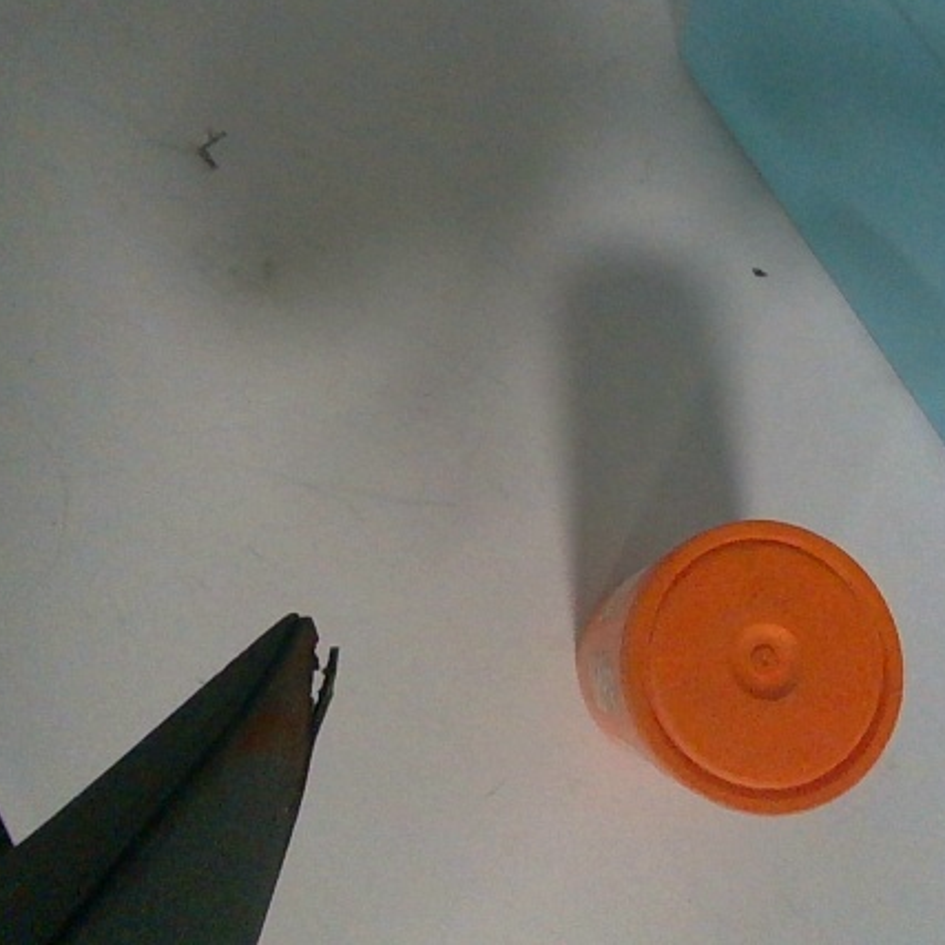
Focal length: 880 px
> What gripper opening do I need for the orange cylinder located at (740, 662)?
Edge to edge, the orange cylinder located at (740, 662) spans 4.7 cm.
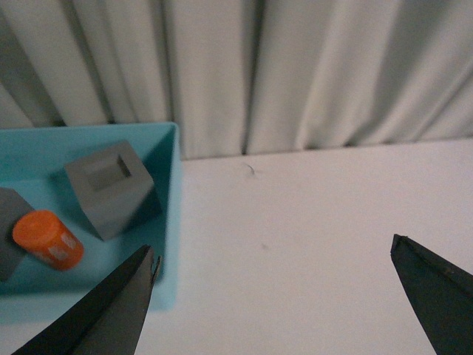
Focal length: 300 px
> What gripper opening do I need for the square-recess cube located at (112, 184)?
Edge to edge, the square-recess cube located at (112, 184) spans 8.8 cm.
